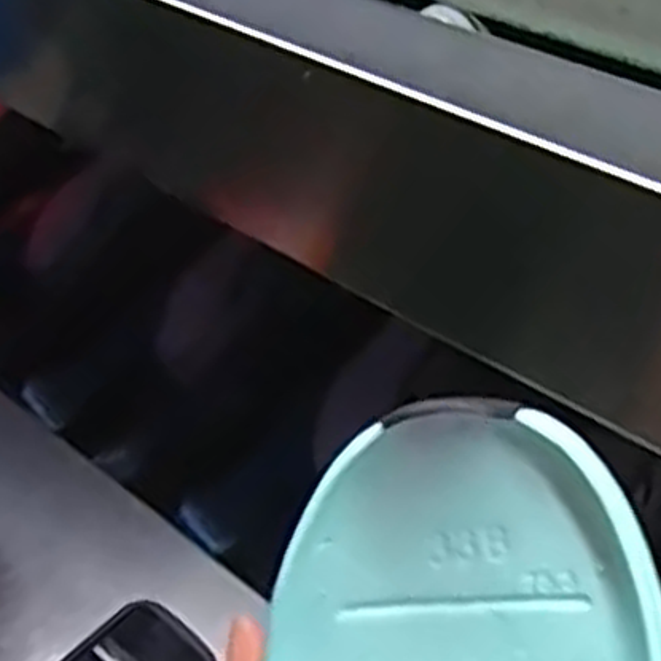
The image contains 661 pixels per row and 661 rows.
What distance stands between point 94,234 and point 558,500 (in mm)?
842

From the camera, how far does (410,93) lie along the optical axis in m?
0.317

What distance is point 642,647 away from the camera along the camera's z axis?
0.242m

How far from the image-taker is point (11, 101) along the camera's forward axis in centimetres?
118.5

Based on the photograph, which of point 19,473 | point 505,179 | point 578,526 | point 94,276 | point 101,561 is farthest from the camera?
point 94,276

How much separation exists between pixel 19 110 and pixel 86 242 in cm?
24.7

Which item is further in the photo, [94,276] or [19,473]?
[94,276]

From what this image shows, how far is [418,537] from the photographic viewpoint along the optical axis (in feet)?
0.826

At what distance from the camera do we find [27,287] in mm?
1043

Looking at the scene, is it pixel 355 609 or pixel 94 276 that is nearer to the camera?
pixel 355 609

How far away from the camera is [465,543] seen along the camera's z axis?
25.0 cm

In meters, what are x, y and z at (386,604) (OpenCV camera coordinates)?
(0.013, 0.061, 0.257)

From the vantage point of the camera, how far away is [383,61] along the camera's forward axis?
329mm

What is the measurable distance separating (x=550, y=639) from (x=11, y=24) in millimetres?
1010

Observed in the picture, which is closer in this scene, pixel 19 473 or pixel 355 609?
pixel 355 609

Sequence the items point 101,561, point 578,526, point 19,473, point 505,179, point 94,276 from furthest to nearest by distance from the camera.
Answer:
point 94,276, point 19,473, point 101,561, point 505,179, point 578,526

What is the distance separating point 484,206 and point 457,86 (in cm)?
18.7

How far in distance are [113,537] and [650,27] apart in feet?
1.735

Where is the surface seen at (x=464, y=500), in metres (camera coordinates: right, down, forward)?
(0.030, 0.037, 0.247)

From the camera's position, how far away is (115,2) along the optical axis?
109.7 centimetres

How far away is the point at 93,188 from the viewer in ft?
3.476

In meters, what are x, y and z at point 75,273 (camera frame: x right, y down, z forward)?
(-0.228, -0.053, 1.027)

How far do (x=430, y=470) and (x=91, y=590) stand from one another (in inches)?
20.44
